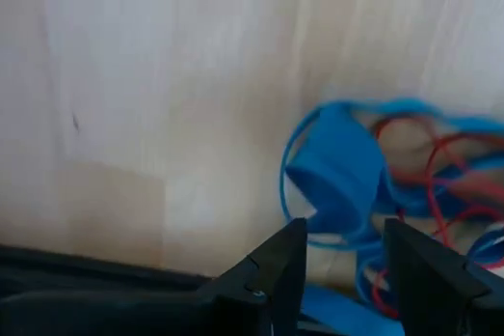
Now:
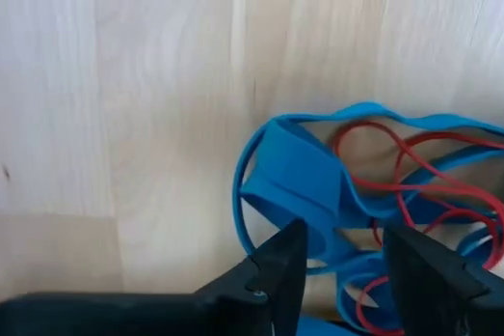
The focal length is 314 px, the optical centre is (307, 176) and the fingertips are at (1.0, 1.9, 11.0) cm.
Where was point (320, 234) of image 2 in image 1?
[358, 214]
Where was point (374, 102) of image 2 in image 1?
[418, 99]
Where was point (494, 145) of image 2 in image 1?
out of view
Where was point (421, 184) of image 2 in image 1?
[451, 180]
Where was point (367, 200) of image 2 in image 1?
[399, 188]
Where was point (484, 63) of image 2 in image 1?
out of view
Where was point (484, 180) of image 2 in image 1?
out of view
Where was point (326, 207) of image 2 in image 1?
[366, 190]
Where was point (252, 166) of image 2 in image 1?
[298, 145]
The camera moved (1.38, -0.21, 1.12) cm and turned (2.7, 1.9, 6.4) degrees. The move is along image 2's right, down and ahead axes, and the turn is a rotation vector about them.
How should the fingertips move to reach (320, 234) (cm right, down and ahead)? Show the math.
Same point in image 1: (358, 214)
Lens distortion: small
With the camera's turn undone = (358, 214) rotated by (-2.7, -1.9, -6.4) degrees = (352, 223)
Parallax in x = 352 − 320 = 32 px
Pixels from centre = 352 − 307 = 45 px
Depth = (focal length × move right − pixels from centre × move ahead) ÷ parallax = (314 × 1.38 − 45 × 1.12) ÷ 32 = (433.32 − 50.4) ÷ 32 = 382.92 ÷ 32 = 12.0 cm
Right of the camera = (x − centre x) × depth ÷ focal length = (320 − 307) × 12.0 ÷ 314 = 0.5 cm
Down from the camera = (y − centre y) × depth ÷ focal length = (234 − 176) × 12.0 ÷ 314 = 2.2 cm
Offset = (right, down, depth) − fingertips = (0.5, 2.2, 12.0) − (1.0, 1.9, 11.0) = (-0.5, 0.3, 1.0) cm
Would the fingertips close on that exact spot? maybe
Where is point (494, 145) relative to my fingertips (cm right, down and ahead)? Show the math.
Same point in image 1: out of view, so can't triangulate
Depth by eye ≈ 13.6 cm
Right of the camera = (x − centre x) × depth ÷ focal length = (494 − 307) × 13.6 ÷ 314 = 8.1 cm
Down from the camera = (y − centre y) × depth ÷ focal length = (145 − 176) × 13.6 ÷ 314 = -1.3 cm
Offset = (right, down, depth) − fingertips = (8.1, -1.3, 13.6) − (1.0, 1.9, 11.0) = (7.1, -3.2, 2.6) cm
Would the fingertips close on that exact spot? no
